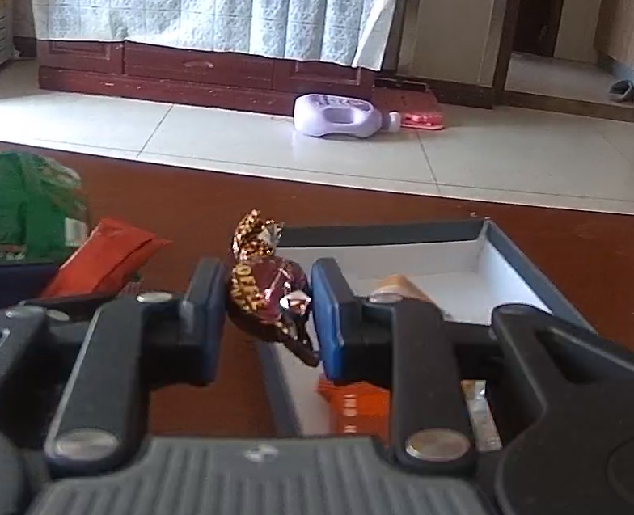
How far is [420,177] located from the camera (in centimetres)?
171.6

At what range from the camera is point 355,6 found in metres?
1.775

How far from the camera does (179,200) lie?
485 mm

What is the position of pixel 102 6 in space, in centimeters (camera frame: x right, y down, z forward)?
(-72.4, -83.0, 181.4)

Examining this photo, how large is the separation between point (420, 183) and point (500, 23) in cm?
100.4

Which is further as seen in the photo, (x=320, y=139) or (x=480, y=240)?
(x=320, y=139)

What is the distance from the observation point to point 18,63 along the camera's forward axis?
222.4 cm

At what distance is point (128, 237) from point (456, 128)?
2.026 meters

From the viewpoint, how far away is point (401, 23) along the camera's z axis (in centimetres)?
223.0

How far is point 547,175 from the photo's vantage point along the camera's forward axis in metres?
1.844

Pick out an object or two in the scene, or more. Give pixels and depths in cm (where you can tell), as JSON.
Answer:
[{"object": "box wall", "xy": [505, 267], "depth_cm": 39.7}, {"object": "candy", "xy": [265, 291]}]

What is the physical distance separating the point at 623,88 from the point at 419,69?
4.483ft

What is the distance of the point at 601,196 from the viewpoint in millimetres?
1734

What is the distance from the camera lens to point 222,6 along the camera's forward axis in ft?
5.900

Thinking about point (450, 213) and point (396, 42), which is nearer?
point (450, 213)

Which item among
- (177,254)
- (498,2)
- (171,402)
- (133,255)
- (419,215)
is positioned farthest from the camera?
(498,2)

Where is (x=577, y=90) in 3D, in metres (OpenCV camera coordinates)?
(1.379, -0.804, 2.856)

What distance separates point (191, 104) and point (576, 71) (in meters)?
2.402
